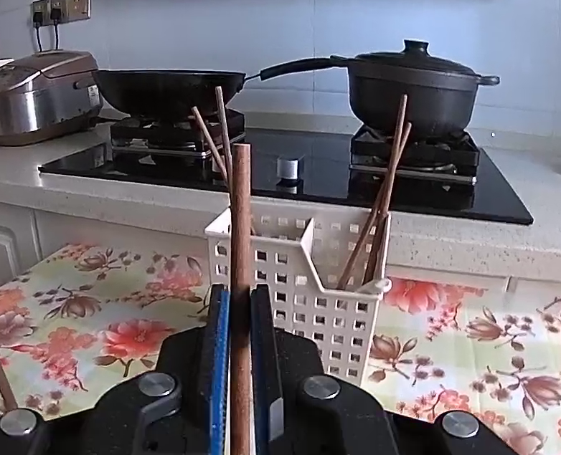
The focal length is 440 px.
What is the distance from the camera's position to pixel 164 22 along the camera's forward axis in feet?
3.55

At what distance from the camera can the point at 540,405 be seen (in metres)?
0.35

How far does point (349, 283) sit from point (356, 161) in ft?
1.12

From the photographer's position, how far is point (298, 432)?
76 mm

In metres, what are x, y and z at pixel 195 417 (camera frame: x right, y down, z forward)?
(-0.015, 0.036, 0.077)

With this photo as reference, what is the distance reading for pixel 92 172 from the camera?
690 millimetres

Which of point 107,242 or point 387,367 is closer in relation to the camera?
point 387,367

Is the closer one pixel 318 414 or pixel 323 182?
pixel 318 414

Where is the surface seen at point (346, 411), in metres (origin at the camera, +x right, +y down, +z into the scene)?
(0.013, 0.034, 0.076)

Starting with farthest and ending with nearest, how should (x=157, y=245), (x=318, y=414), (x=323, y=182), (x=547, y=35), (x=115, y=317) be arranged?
(x=547, y=35) → (x=323, y=182) → (x=157, y=245) → (x=115, y=317) → (x=318, y=414)

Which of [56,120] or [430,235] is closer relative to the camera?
[430,235]

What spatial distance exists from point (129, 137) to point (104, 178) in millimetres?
168

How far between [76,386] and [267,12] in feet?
3.10

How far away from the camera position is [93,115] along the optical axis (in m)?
1.07

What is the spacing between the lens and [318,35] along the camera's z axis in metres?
0.99

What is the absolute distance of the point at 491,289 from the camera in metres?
0.50

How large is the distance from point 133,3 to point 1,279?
0.82m

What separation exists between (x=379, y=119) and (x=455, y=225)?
0.25 metres

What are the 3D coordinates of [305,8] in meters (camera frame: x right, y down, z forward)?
(0.068, -0.524, 0.977)

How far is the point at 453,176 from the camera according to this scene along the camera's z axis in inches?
25.98

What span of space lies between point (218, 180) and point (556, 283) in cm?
50.0

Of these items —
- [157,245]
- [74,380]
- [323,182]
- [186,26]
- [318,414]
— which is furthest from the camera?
[186,26]

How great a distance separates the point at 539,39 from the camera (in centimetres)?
84.4
